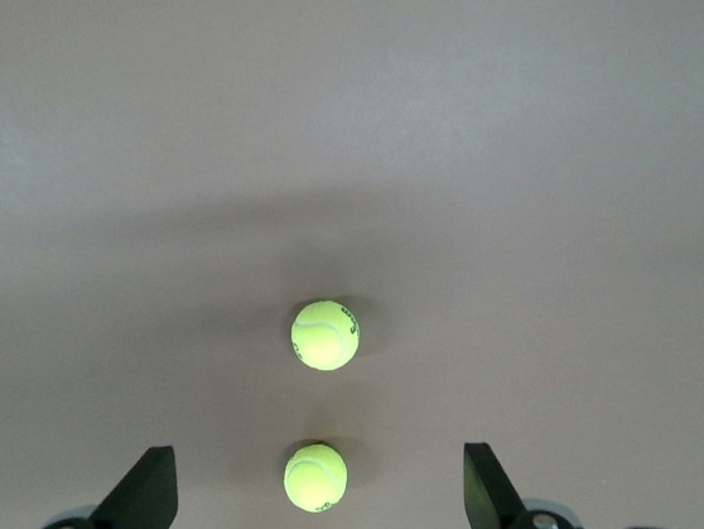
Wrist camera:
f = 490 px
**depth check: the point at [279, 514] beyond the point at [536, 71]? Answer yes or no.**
Yes.

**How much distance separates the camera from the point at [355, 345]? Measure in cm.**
47.3cm.

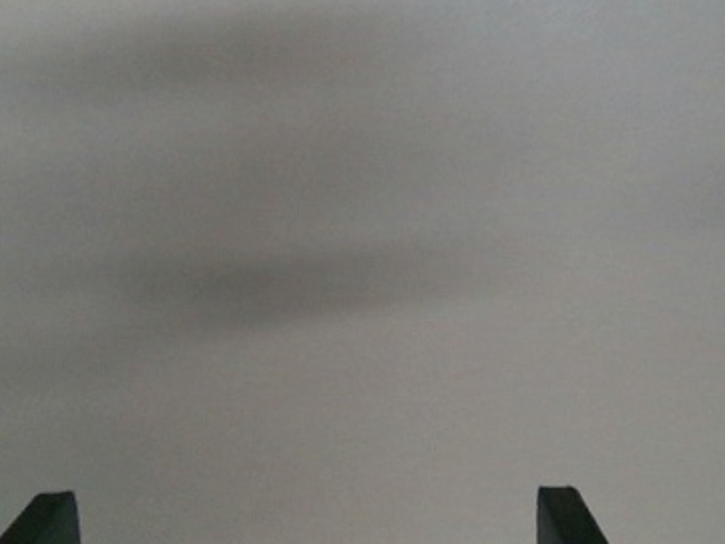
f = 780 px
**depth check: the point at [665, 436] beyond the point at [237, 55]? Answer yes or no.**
Yes.

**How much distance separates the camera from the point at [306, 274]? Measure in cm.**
34.7cm.

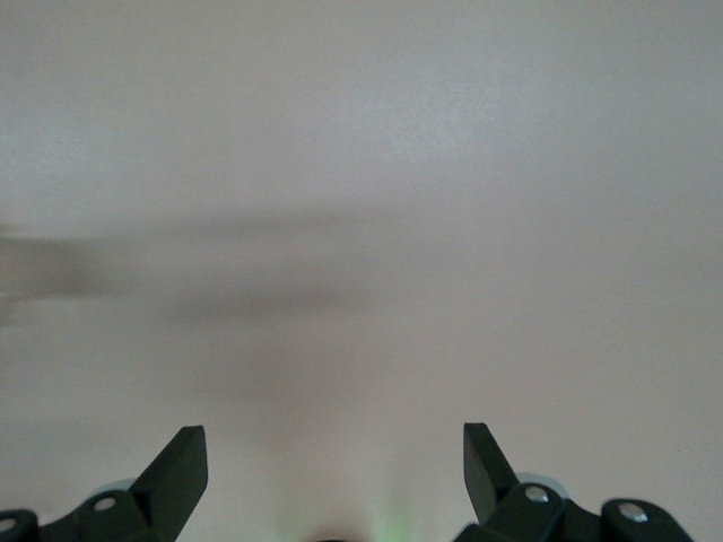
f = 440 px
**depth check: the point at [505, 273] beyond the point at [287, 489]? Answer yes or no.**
No.

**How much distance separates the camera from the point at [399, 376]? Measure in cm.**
62.8cm.

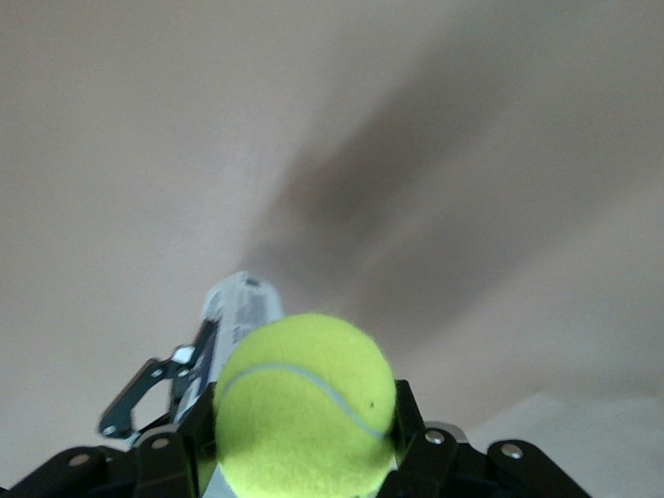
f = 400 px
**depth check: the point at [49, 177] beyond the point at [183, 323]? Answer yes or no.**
No.

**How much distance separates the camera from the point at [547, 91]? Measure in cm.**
33.0cm.

